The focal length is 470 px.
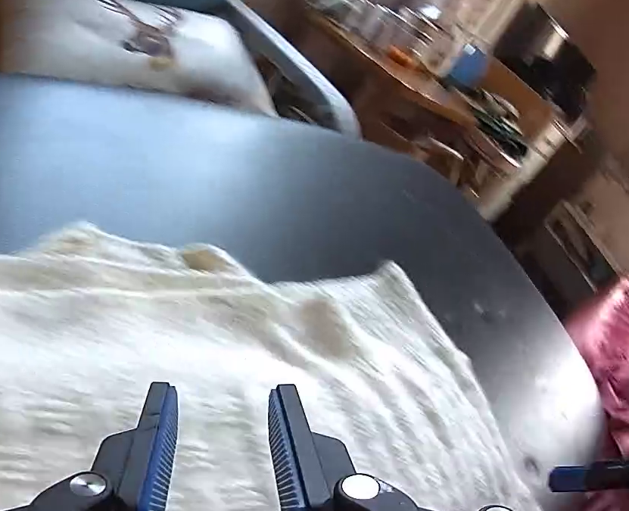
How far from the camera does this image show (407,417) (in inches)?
10.90

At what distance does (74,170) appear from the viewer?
289mm

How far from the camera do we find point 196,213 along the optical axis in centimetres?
33.2

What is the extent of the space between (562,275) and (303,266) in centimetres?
250.5

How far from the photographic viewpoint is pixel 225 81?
0.778m

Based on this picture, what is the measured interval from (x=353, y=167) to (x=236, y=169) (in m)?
0.195

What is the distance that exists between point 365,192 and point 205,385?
362 millimetres

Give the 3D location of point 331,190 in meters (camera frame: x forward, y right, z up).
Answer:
(0.483, 0.018, 0.068)

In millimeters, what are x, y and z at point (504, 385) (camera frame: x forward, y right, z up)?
(426, 195, -126)

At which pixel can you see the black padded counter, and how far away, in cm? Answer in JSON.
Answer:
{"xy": [85, 151], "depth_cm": 30.9}

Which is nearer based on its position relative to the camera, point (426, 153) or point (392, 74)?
point (392, 74)

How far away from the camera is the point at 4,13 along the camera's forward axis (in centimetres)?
55.7

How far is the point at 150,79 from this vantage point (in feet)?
2.198

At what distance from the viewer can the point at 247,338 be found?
0.817 feet

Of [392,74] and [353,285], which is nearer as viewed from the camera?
[353,285]

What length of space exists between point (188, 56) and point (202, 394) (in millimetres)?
681

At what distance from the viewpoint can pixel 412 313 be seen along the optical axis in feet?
1.210

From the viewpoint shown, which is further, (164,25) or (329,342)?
(164,25)
